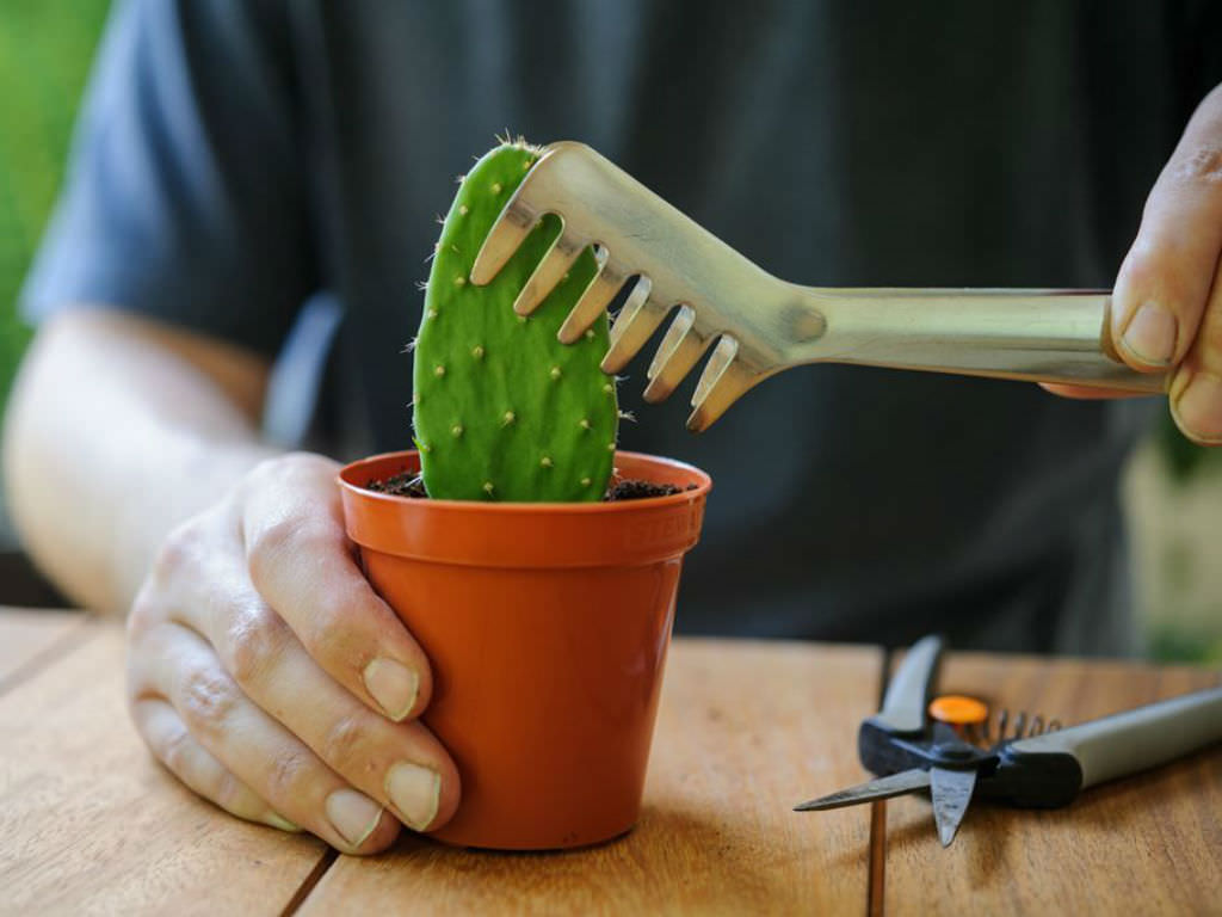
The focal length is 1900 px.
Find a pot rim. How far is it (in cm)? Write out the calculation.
Position in the image: (532, 508)
Endpoints: (339, 481), (709, 490)
Size in the image = √((709 − 339)² + (490 − 481)²) = 370 px
Physical size ≈ 8.6 cm
Depth = focal length × physical size / size in the image = 1900 × 8.6 / 370 = 44.2 cm
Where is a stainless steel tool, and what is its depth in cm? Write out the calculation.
Position in the image: (773, 303)
Endpoints: (486, 240), (1165, 382)
Size in the image = √((1165 − 486)² + (382 − 240)²) = 694 px
Physical size ≈ 16.8 cm
Depth = focal length × physical size / size in the image = 1900 × 16.8 / 694 = 46.0 cm
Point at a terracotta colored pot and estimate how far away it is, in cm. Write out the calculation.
Position in the image: (535, 640)
Endpoints: (505, 504), (578, 845)
Size in the image = √((578 − 505)² + (845 − 504)²) = 349 px
Physical size ≈ 8.4 cm
Depth = focal length × physical size / size in the image = 1900 × 8.4 / 349 = 45.7 cm
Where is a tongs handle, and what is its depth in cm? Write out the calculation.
Position in the image: (973, 336)
Endpoints: (808, 320), (1164, 375)
Size in the image = √((1164 − 808)² + (375 − 320)²) = 360 px
Physical size ≈ 8.7 cm
Depth = focal length × physical size / size in the image = 1900 × 8.7 / 360 = 45.9 cm
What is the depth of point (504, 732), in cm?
46.1
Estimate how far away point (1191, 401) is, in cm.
46.4
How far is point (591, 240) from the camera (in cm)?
45.3
